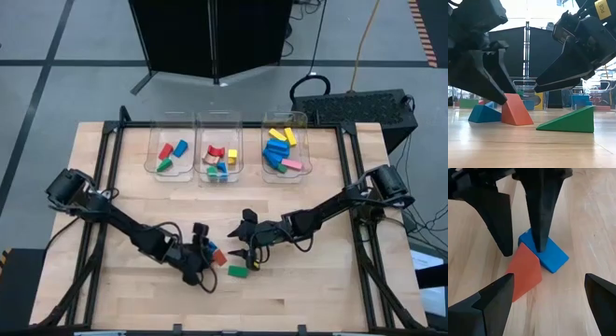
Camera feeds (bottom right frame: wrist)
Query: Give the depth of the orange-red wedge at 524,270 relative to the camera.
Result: 5.8 inches
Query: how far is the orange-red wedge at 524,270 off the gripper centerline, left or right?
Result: 0.8 inches left
